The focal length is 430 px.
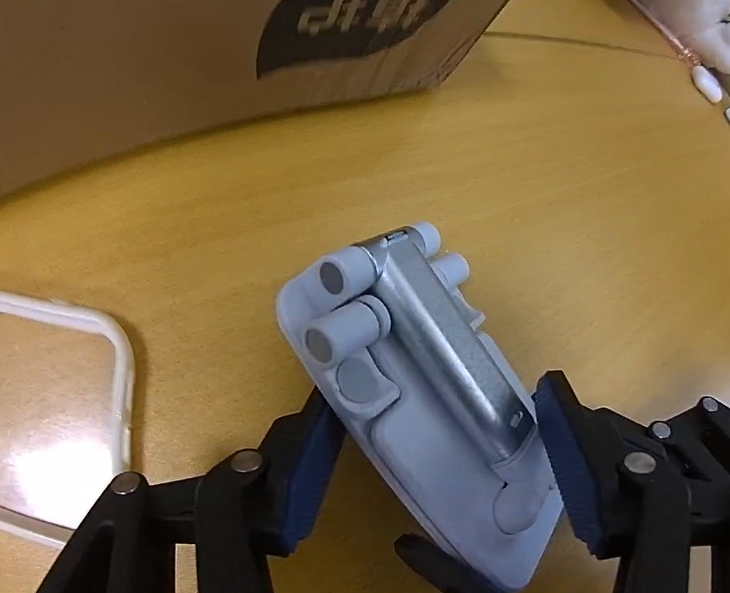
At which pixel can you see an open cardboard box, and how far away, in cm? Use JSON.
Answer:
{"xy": [195, 46], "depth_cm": 10.4}

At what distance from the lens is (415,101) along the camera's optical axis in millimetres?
187

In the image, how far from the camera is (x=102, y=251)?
128 millimetres

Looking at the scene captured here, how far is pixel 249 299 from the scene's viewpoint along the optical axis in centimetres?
13.8

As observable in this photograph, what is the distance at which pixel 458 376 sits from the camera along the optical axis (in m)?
0.103

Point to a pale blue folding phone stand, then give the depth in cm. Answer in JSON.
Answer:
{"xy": [433, 402], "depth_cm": 10.7}

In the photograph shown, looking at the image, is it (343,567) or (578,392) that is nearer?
(343,567)

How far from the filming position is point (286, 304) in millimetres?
107

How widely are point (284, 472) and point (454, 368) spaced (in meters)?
0.048

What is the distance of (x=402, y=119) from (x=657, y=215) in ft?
0.562

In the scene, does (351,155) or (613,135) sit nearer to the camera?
(351,155)

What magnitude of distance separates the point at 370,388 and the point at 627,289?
0.158 metres

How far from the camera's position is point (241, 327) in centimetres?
13.5

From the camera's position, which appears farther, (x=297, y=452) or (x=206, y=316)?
(x=206, y=316)

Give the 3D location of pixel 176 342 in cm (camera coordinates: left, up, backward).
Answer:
(6.1, -1.5, -12.7)

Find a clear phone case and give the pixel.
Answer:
(0,395)

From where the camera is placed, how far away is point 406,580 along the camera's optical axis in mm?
119

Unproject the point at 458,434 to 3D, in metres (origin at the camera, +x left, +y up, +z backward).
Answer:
(-0.023, -0.036, -0.106)

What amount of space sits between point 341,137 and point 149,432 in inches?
5.18

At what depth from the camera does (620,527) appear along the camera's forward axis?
0.190 feet
